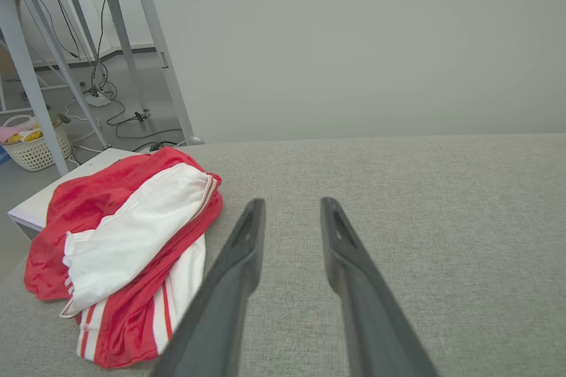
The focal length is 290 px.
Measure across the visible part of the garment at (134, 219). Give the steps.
Actual span ~ 19.6 cm
Edges: (76, 349), (167, 148)
Span in the image = sqrt((167 - 76)**2 + (349 - 148)**2) = 221 px
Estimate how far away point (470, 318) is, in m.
0.21
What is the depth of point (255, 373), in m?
0.20
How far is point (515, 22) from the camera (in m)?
0.50
